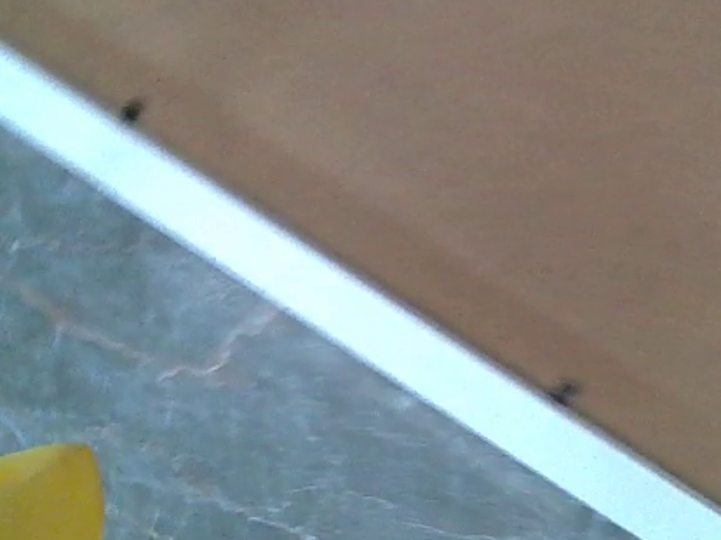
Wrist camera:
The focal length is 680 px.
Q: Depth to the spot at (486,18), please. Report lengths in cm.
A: Estimated at 16.6 cm.
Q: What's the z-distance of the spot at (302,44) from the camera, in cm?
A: 18.2 cm from the camera.
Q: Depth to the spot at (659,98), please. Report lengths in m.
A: About 0.158 m.
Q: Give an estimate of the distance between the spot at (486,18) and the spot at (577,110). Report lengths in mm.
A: Close to 33 mm.
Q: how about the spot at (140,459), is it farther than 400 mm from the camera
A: No.
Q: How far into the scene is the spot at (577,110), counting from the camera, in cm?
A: It's roughly 16.5 cm from the lens.
